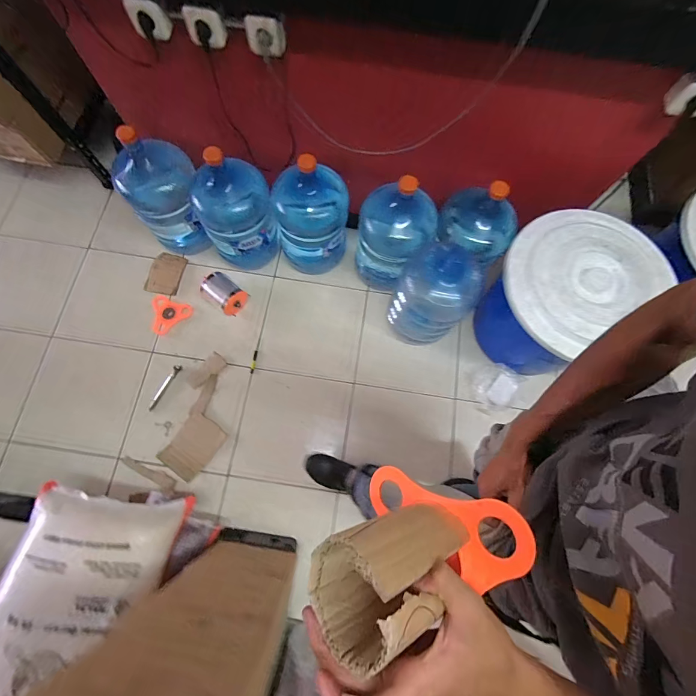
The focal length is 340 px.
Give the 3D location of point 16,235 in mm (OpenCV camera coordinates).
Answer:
(-1541, -521, 1570)

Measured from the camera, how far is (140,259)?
1517mm

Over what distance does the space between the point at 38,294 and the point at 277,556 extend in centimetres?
158.9

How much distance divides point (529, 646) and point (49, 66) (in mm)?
2022

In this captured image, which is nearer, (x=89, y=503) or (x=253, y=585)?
(x=253, y=585)

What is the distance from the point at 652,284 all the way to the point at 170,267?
1.762m

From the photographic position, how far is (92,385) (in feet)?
4.437

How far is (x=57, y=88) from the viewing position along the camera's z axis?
1.242 meters

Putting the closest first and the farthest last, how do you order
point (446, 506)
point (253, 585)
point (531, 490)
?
point (446, 506)
point (531, 490)
point (253, 585)

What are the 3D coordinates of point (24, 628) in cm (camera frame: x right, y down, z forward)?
(-71.0, 61.6, 74.3)

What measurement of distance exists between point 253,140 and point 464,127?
705 millimetres

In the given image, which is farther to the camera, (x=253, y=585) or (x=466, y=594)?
(x=253, y=585)

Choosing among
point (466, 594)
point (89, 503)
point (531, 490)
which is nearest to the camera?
point (466, 594)

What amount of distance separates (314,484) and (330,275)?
2.808 feet

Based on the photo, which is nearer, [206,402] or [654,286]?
[654,286]

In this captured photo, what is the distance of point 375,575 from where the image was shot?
21.7 cm

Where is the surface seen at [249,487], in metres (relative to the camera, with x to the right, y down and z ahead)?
(-0.357, 0.505, 1.226)

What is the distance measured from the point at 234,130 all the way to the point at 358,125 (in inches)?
16.60

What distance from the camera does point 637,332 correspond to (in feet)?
1.212

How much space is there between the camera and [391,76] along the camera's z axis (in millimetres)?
926

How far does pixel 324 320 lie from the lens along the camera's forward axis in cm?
140.9

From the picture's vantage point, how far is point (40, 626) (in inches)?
29.42

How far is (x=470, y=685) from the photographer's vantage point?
22.5 centimetres
